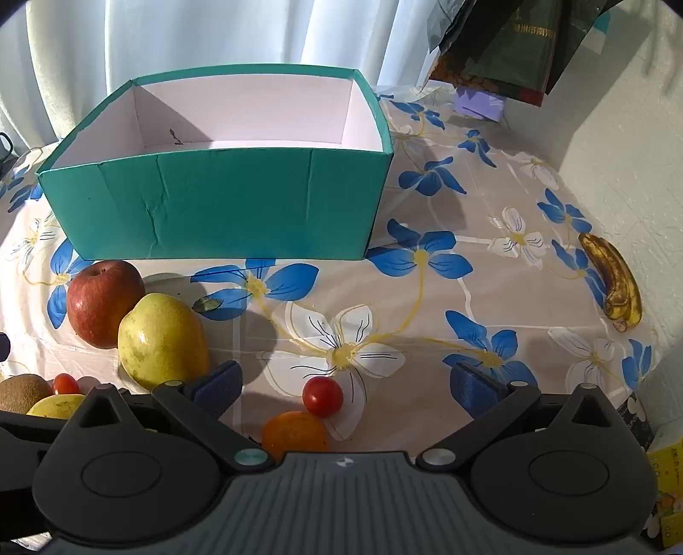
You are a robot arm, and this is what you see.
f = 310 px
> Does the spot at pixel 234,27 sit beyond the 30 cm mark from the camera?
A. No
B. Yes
B
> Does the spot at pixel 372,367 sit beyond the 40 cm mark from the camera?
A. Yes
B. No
B
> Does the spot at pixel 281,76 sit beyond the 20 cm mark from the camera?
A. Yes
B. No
A
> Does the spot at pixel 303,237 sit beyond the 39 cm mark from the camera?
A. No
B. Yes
A
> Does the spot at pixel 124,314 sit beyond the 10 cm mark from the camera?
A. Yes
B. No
A
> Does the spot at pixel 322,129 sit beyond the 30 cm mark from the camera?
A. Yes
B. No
A
